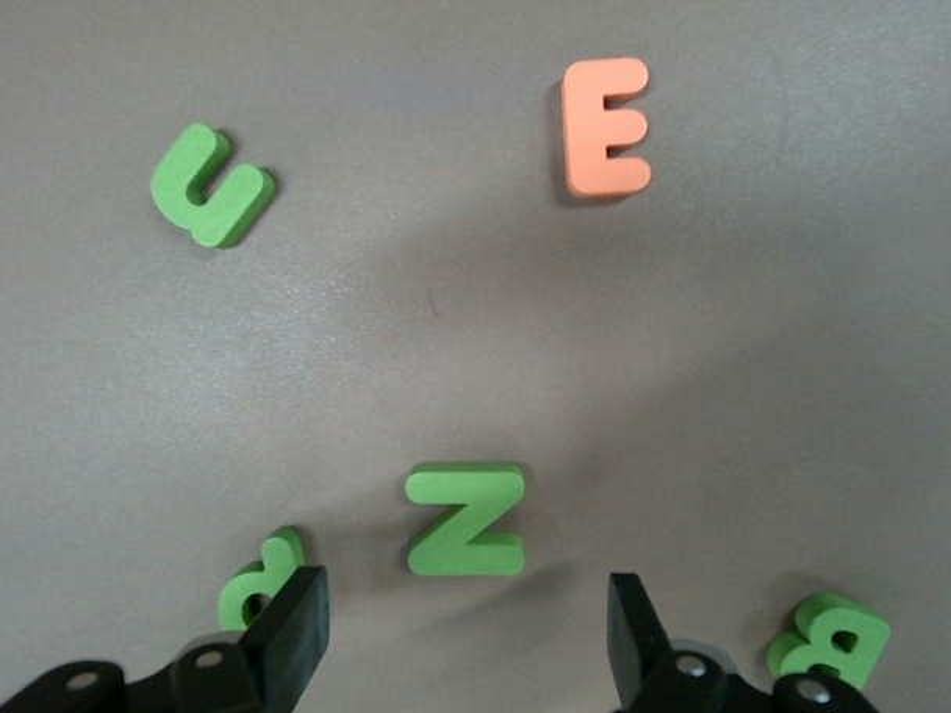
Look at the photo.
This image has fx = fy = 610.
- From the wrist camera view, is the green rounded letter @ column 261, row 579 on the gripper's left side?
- yes
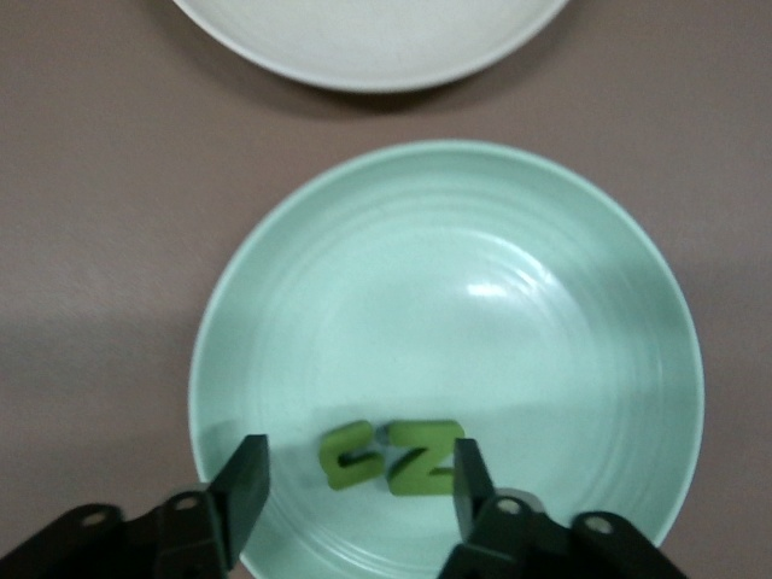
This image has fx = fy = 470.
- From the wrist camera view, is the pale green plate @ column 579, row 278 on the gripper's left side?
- no
